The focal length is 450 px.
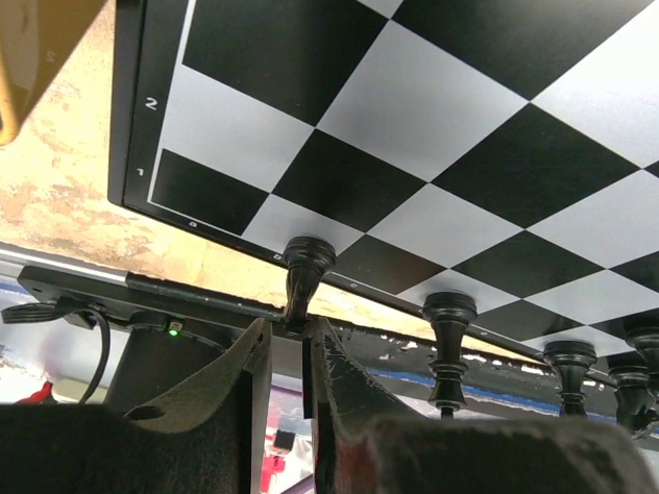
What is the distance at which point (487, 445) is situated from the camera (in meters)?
0.032

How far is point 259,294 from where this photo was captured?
0.247 m

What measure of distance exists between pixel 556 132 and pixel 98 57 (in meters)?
0.112

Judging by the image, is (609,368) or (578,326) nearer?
(578,326)

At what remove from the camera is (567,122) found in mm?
88

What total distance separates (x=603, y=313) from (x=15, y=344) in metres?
0.544

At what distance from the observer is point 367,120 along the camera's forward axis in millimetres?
97

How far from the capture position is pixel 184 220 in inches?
5.95

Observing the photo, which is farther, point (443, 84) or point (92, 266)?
point (92, 266)

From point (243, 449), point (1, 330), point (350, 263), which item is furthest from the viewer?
point (1, 330)

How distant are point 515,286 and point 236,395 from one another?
10.6cm

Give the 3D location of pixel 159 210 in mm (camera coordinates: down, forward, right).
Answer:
(-12, 148, -57)

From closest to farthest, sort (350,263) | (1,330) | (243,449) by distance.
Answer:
(243,449) → (350,263) → (1,330)

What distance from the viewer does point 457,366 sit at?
15.2 cm

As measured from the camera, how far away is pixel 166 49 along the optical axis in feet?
0.295

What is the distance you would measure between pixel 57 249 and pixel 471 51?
0.792ft

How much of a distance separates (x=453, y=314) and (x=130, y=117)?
120 millimetres

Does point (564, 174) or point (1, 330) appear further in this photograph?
point (1, 330)

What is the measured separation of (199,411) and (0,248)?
25.1 cm

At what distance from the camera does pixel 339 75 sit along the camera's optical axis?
0.088 meters

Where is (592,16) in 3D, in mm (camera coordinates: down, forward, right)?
(-36, 70, 41)

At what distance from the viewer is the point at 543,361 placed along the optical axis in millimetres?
205

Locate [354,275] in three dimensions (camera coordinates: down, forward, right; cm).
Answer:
(1.0, 16.4, 0.9)
